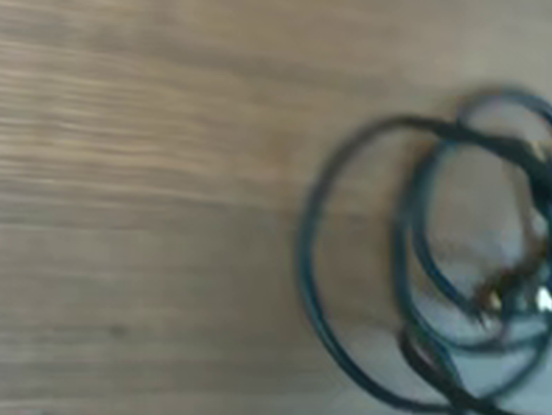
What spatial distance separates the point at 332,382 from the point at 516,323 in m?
0.10

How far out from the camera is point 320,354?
1.295ft

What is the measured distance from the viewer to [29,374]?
35.4 centimetres

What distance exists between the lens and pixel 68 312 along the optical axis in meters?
0.36

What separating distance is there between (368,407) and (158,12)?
191mm

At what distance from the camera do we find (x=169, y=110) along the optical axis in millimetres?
362

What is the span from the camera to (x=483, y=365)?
0.42m

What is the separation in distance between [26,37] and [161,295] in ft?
0.36

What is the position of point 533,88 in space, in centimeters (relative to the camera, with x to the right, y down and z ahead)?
(12.3, -5.7, 42.0)

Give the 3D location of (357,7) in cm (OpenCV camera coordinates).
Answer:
(3.6, -8.5, 38.6)

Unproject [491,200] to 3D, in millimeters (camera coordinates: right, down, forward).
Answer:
(102, -3, 418)

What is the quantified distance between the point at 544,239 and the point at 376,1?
143 mm

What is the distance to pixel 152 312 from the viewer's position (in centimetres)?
36.7

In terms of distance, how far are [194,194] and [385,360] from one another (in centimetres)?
11.5

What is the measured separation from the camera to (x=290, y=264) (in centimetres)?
38.5

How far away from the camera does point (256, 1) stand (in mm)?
370

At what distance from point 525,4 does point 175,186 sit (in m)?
0.18

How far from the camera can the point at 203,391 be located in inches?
14.88
